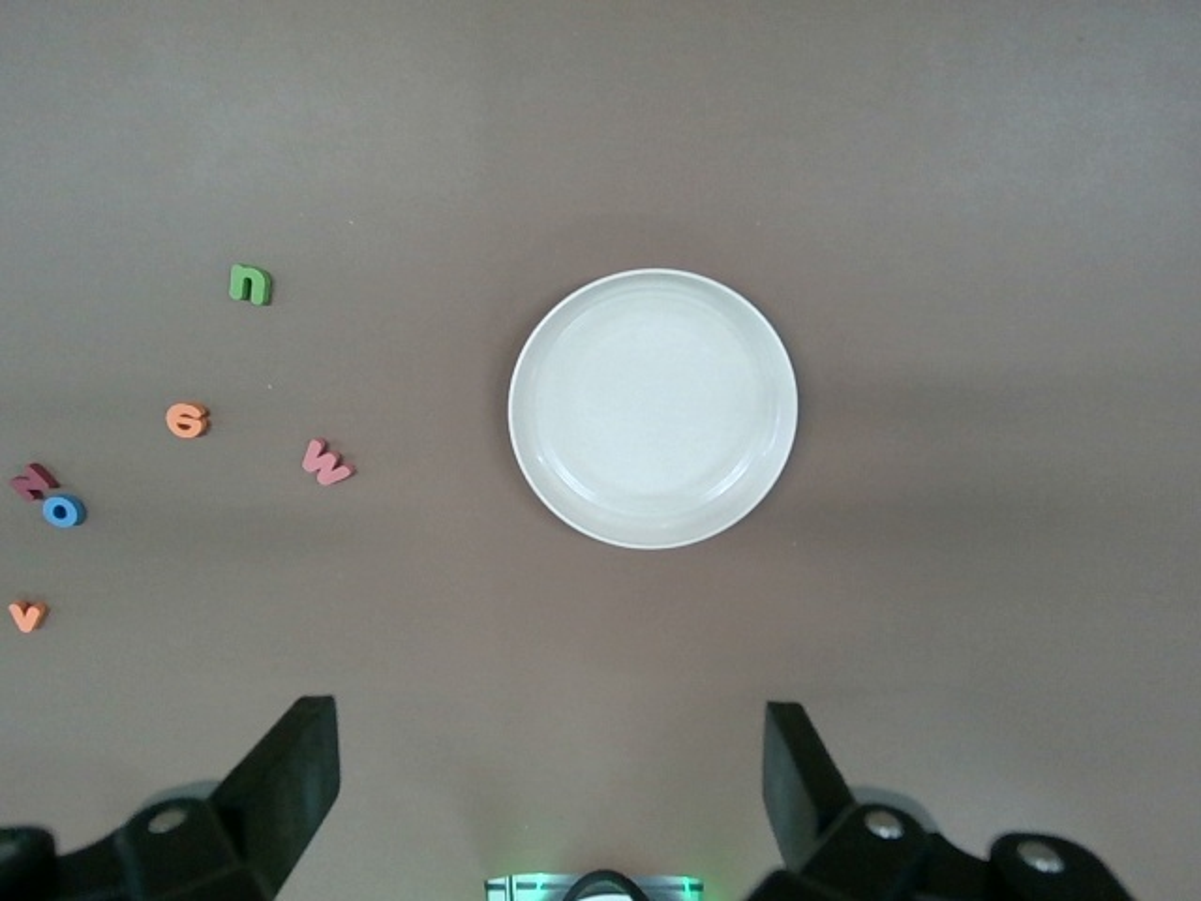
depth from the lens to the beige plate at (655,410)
about 52.0 centimetres
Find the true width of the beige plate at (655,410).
about 20.1 centimetres
